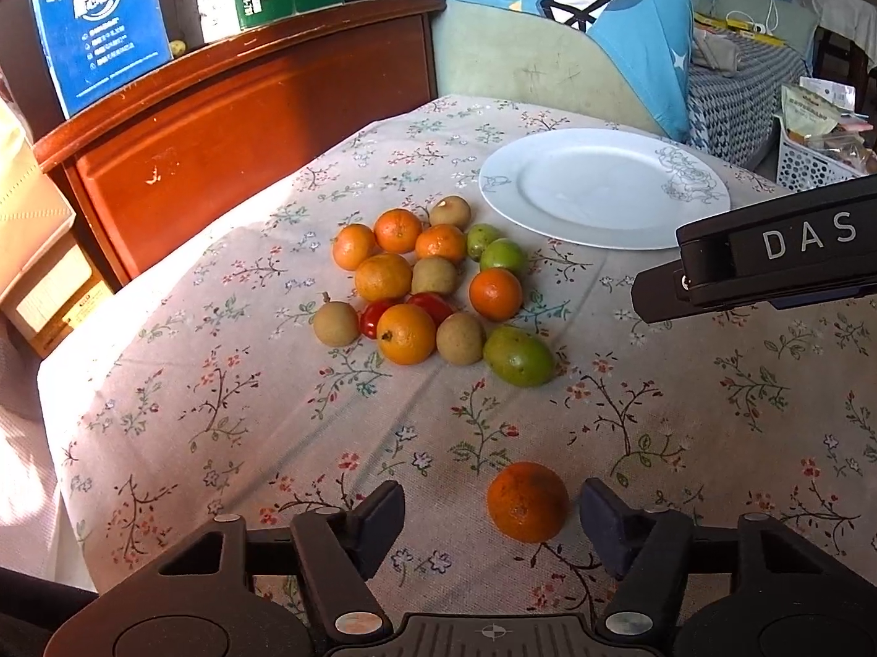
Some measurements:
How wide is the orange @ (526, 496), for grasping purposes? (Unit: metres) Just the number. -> 0.031
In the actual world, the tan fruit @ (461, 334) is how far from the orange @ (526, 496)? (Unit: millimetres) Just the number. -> 95
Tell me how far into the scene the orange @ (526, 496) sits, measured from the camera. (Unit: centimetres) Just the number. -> 16.4
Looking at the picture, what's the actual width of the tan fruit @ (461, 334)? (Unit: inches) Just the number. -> 0.9
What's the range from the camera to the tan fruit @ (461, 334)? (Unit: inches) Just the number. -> 9.0
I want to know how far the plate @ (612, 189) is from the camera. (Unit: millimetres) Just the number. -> 348
